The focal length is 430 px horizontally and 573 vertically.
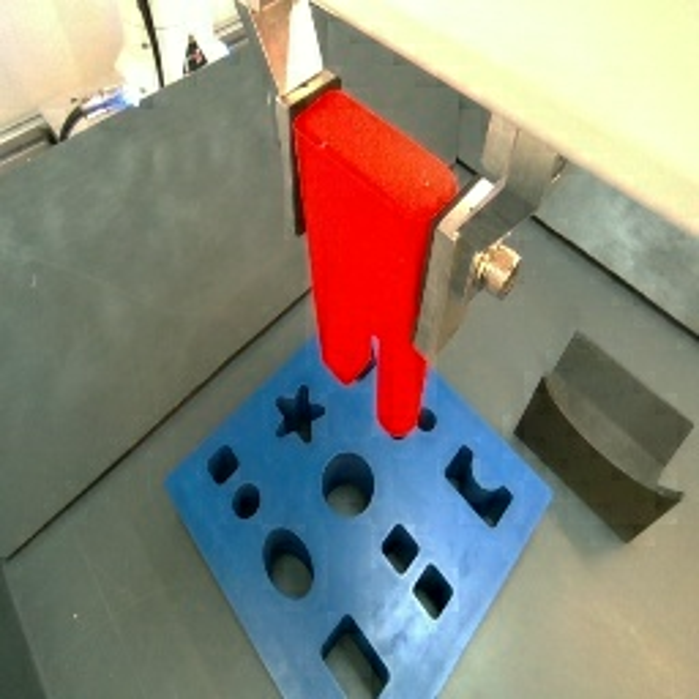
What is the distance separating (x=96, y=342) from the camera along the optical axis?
396 millimetres

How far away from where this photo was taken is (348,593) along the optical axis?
31.4 cm

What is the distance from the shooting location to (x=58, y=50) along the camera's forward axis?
697 mm

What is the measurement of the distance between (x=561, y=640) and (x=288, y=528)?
23.5cm

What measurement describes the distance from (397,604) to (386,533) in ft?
0.131

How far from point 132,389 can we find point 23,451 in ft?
0.311

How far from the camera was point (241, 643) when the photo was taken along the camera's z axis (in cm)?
34.3

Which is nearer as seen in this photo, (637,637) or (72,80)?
(637,637)

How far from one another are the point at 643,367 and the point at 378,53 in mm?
415

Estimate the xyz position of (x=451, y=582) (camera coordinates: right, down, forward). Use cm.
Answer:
(8.3, 12.9, 31.9)

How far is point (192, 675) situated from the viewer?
0.333 m

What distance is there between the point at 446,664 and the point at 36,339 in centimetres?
38.7

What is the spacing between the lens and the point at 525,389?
0.460 m

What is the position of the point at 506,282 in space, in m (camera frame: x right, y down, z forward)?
(0.045, -0.014, 0.116)

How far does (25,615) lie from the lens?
35.0cm

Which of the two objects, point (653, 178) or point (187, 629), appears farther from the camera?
point (187, 629)

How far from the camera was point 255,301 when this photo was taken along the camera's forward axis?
484mm

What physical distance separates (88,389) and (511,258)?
1.310ft

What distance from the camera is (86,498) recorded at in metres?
0.399

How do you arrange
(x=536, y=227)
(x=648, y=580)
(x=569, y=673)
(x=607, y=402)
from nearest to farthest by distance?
(x=569, y=673)
(x=648, y=580)
(x=607, y=402)
(x=536, y=227)

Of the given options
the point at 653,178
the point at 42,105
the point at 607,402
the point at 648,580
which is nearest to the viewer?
the point at 653,178

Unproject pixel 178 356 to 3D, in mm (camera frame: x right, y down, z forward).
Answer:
(-167, 3, 440)
